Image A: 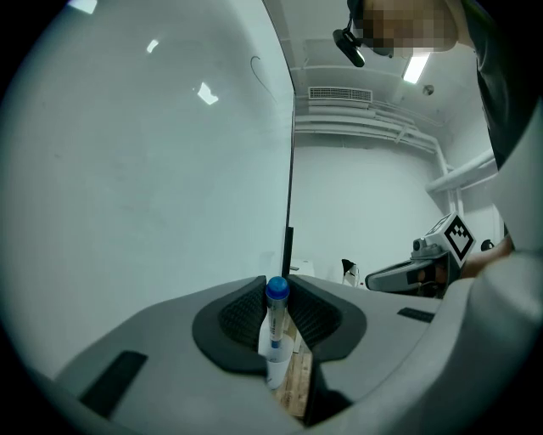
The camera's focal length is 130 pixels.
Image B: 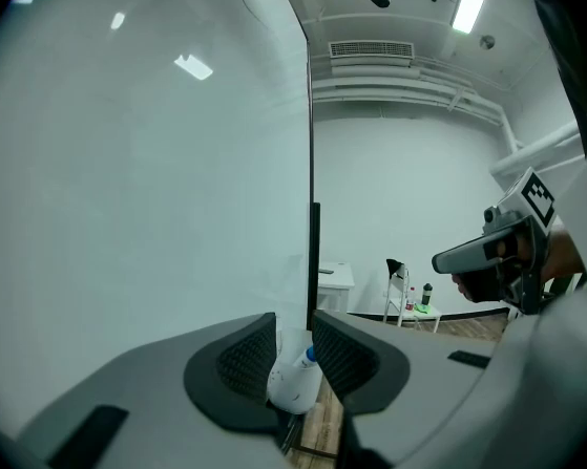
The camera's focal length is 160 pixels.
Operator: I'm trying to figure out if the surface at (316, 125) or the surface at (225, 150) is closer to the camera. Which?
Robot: the surface at (225, 150)
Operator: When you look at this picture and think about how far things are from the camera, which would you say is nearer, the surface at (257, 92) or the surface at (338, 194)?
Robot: the surface at (257, 92)
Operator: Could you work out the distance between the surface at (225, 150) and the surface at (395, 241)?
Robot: about 202.0 centimeters
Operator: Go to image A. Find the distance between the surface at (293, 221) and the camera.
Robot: about 195.1 centimeters
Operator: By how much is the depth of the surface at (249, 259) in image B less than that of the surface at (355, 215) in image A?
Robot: 159.7 centimeters
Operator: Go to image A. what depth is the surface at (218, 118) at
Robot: about 9.5 centimeters
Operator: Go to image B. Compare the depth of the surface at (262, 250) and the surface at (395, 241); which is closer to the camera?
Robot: the surface at (262, 250)
